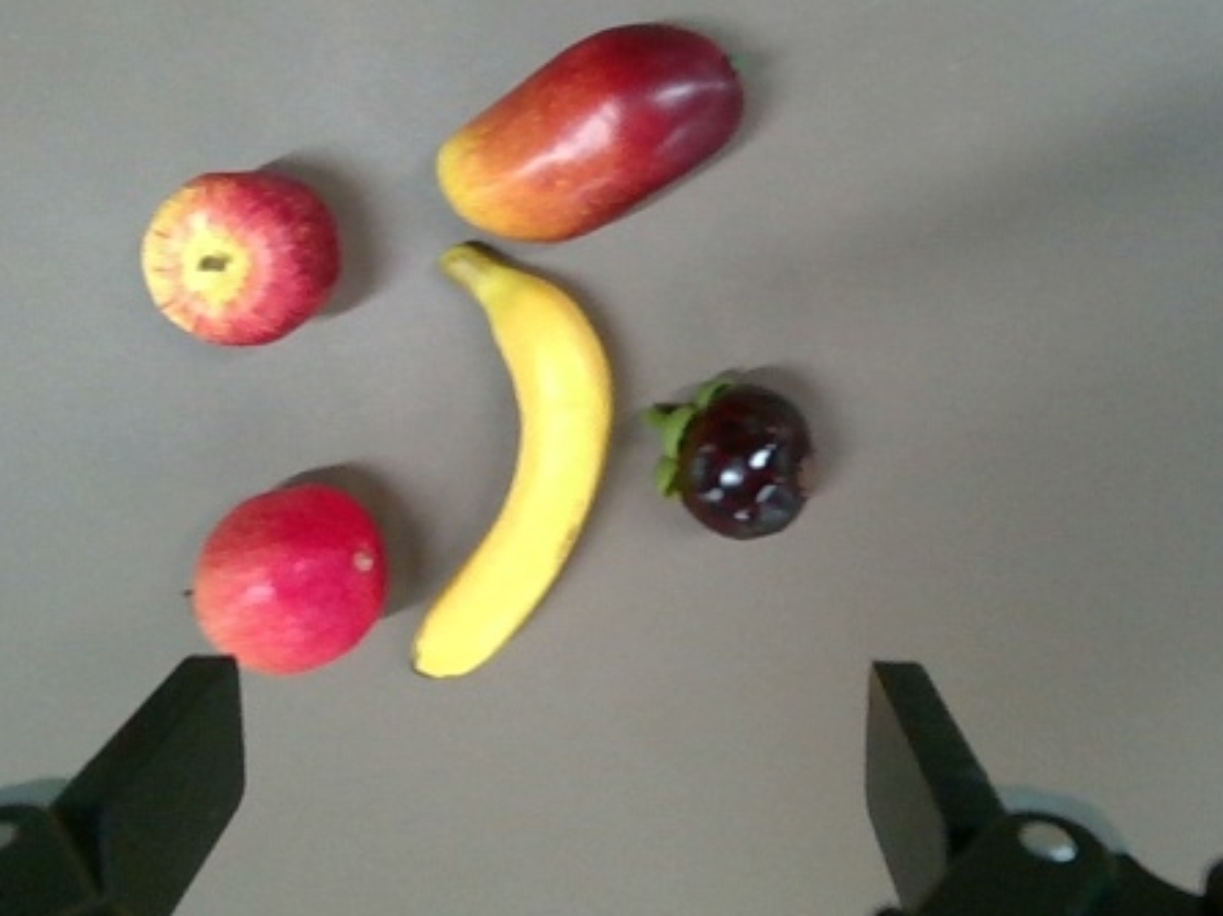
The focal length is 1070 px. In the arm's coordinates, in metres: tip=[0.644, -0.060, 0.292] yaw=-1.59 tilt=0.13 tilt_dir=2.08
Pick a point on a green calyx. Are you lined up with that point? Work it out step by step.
Green calyx: pixel (675, 429)
Going straight down, the gripper lands at: (675, 351)
Offset right in the image ≈ 0.002 m
Offset up in the image ≈ -0.026 m
Image right, in the arm's axes = (cos(yaw), sin(yaw)) = (cos(-1.59), sin(-1.59)) = (-0.019, -1.000)
Image up, in the arm's axes = (-sin(yaw), cos(yaw)) = (1.000, -0.019)
Move = offset right · image right + offset up · image up = 0.002 · (-0.019, -1.000) + (-0.026) · (1.000, -0.019) = (-0.026, -0.002) m
New position = tip + move = (0.644, -0.060) + (-0.026, -0.002) = (0.618, -0.062) m
Length of the move = √((-0.026)² + (-0.002)²) = 0.026 m
Lined up (within 0.02 m)? 0.026 ≥ 0.02, so no
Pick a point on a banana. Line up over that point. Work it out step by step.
Banana: pixel (525, 470)
Going straight down, the gripper lands at: (675, 351)
Offset right in the image ≈ -0.060 m
Offset up in the image ≈ -0.044 m
Image right, in the arm's axes = (cos(yaw), sin(yaw)) = (cos(-1.59), sin(-1.59)) = (-0.019, -1.000)
Image up, in the arm's axes = (-sin(yaw), cos(yaw)) = (1.000, -0.019)
Move = offset right · image right + offset up · image up = -0.060 · (-0.019, -1.000) + (-0.044) · (1.000, -0.019) = (-0.043, 0.061) m
New position = tip + move = (0.644, -0.060) + (-0.043, 0.061) = (0.601, 0.001) m
Length of the move = √((-0.043)² + 0.061²) = 0.075 m
Lined up before the move (within 0.02 m)? 0.075 ≥ 0.02, so no
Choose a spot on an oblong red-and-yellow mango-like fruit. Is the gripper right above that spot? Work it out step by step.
Oblong red-and-yellow mango-like fruit: pixel (590, 130)
Going straight down, the gripper lands at: (675, 351)
Offset right in the image ≈ -0.026 m
Offset up in the image ≈ 0.094 m
Image right, in the arm's axes = (cos(yaw), sin(yaw)) = (cos(-1.59), sin(-1.59)) = (-0.019, -1.000)
Image up, in the arm's axes = (-sin(yaw), cos(yaw)) = (1.000, -0.019)
Move = offset right · image right + offset up · image up = -0.026 · (-0.019, -1.000) + 0.094 · (1.000, -0.019) = (0.094, 0.024) m
New position = tip + move = (0.644, -0.060) + (0.094, 0.024) = (0.738, -0.036) m
Length of the move = √(0.094² + 0.024²) = 0.097 m
Lined up (within 0.02 m)? 0.097 ≥ 0.02, so no
